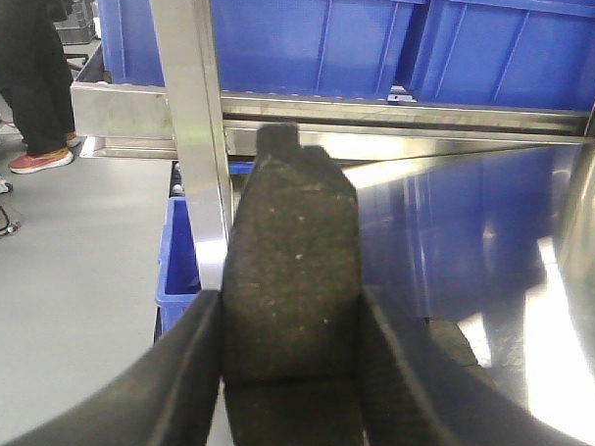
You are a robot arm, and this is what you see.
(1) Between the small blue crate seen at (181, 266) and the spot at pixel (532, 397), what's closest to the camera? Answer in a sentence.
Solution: Out of the small blue crate seen at (181, 266) and the spot at pixel (532, 397), closest to the camera is the spot at pixel (532, 397).
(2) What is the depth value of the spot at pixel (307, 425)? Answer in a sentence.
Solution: The spot at pixel (307, 425) has a depth from the camera of 4.6 inches.
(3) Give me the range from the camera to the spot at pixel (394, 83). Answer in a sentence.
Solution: The estimated depth of the spot at pixel (394, 83) from the camera is 31.5 inches.
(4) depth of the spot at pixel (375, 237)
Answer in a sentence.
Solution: The spot at pixel (375, 237) is at a depth of 21.5 inches.
